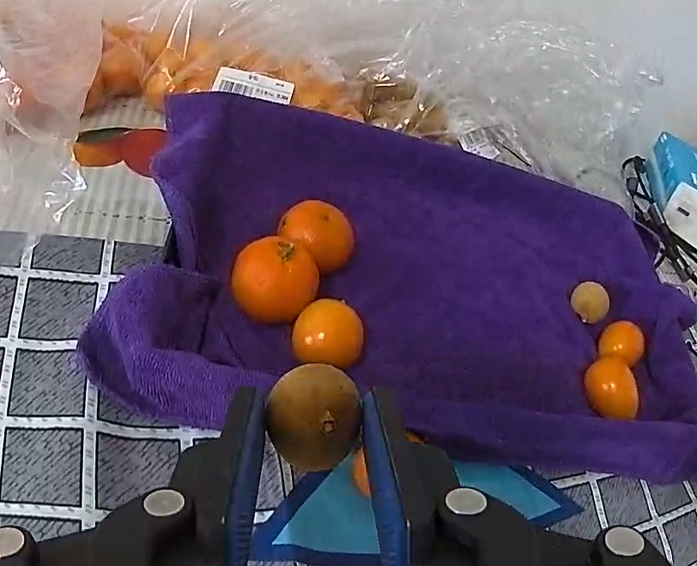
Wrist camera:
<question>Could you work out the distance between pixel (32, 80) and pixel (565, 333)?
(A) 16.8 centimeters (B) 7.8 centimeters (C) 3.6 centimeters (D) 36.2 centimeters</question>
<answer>D</answer>
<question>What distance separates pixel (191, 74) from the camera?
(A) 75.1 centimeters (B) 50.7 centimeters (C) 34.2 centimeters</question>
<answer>C</answer>
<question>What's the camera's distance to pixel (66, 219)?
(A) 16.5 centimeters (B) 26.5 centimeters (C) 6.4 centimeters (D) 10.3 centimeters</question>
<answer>B</answer>
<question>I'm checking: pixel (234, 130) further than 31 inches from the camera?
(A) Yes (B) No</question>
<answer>B</answer>
